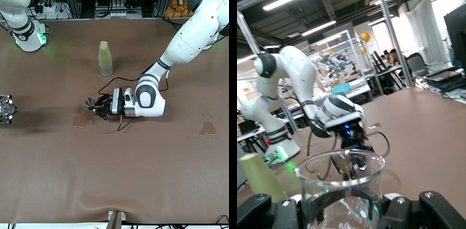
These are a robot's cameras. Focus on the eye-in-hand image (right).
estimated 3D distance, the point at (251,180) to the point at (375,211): 0.531 m.
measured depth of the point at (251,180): 0.521 m.
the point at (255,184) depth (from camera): 0.522 m.
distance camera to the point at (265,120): 1.031 m.
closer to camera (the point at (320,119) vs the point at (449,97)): The point at (320,119).
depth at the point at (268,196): 0.104 m.
